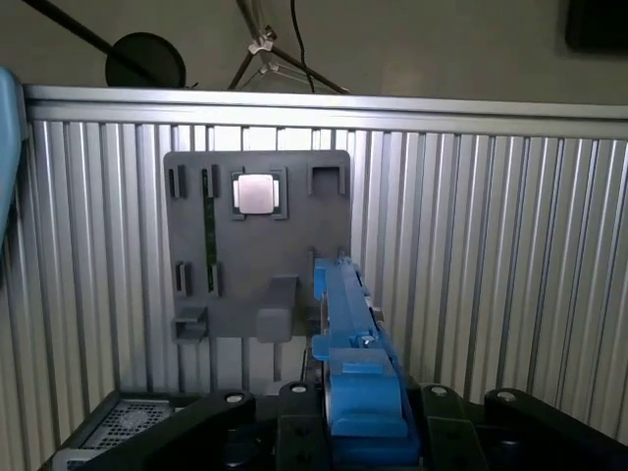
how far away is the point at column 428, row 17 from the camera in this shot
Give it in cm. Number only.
117.6
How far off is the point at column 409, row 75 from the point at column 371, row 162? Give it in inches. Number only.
35.1
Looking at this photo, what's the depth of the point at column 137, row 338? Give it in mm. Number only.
455
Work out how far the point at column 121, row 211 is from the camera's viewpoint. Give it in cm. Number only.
43.6
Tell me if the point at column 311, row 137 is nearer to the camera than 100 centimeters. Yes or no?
Yes
